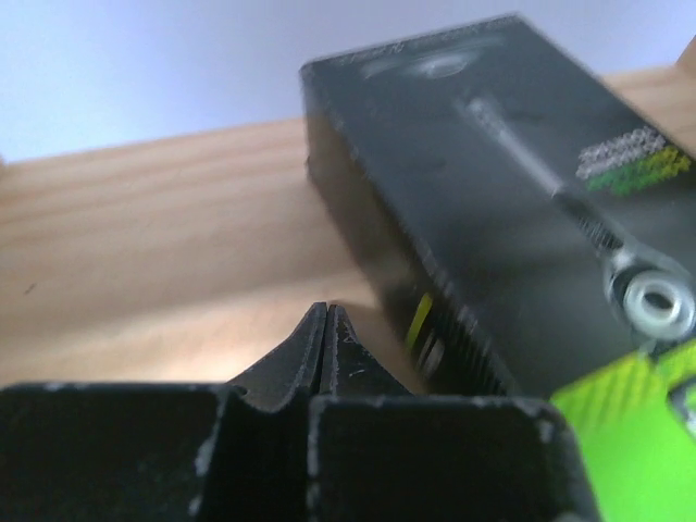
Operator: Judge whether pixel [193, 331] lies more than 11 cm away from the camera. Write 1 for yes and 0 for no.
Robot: 1
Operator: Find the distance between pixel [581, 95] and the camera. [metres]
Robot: 0.146
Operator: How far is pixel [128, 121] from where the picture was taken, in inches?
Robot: 7.9
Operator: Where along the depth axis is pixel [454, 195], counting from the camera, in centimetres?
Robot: 12.2
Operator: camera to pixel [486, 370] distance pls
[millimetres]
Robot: 98
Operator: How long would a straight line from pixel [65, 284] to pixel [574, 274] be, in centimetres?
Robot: 17.6
